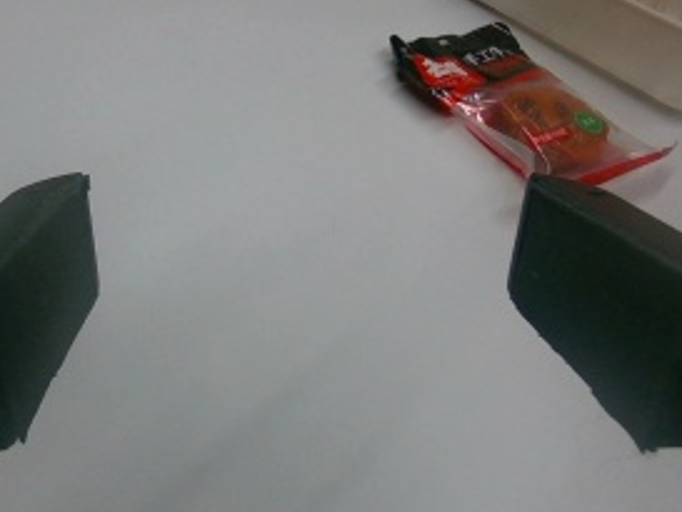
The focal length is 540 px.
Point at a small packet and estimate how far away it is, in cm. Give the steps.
Position in the image: (470, 71)
Edge pixels: (429, 37), (615, 176)
Span in pixels = √((615 - 429)² + (176 - 37)²) = 232 px
Real span ≈ 14.5 cm
Depth = focal length × real span / span in pixels = 540 × 14.5 / 232 = 33.8 cm
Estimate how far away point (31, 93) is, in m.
0.291
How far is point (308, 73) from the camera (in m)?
0.332
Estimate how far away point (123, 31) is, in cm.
33.6
